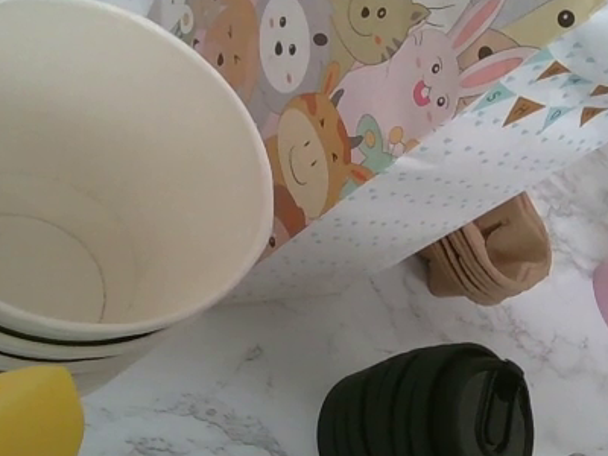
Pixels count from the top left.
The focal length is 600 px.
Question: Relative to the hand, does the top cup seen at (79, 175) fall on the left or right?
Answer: From the hand's current position, the top cup seen at (79, 175) is to the left.

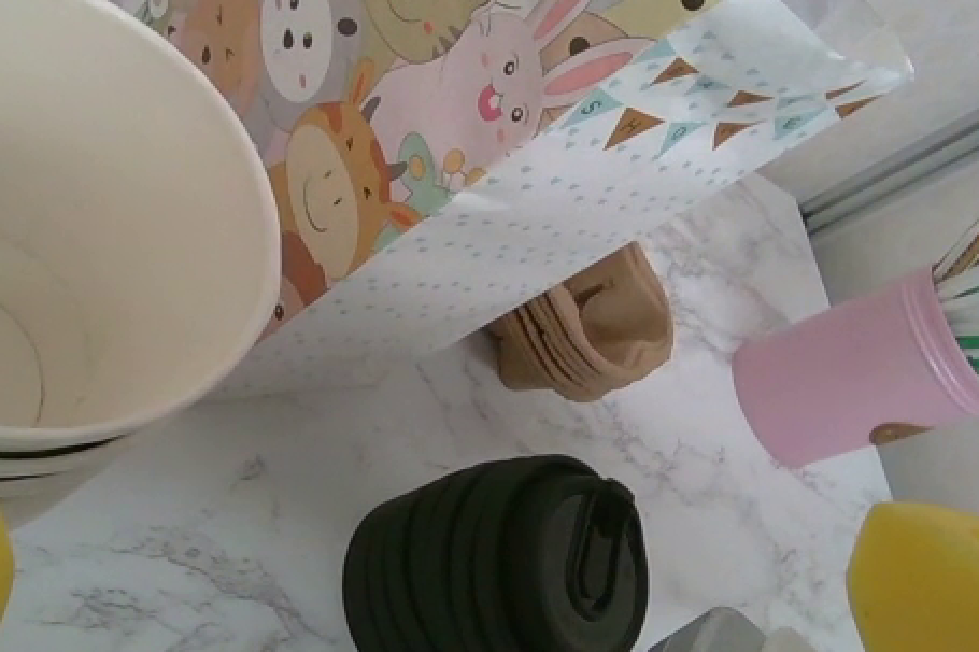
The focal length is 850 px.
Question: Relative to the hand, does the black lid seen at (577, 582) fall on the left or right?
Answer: From the hand's current position, the black lid seen at (577, 582) is to the right.

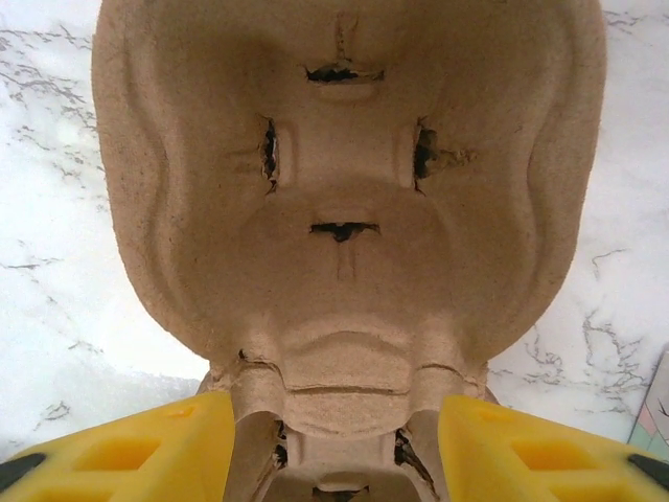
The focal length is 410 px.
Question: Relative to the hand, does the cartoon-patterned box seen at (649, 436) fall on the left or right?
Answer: From the hand's current position, the cartoon-patterned box seen at (649, 436) is to the right.

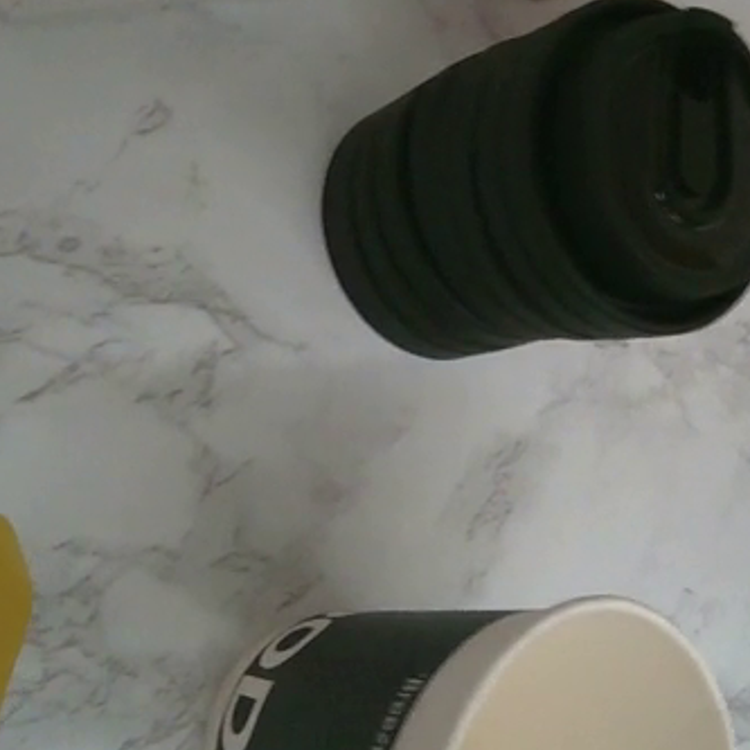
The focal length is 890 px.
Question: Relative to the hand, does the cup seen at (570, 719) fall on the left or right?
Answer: From the hand's current position, the cup seen at (570, 719) is to the right.

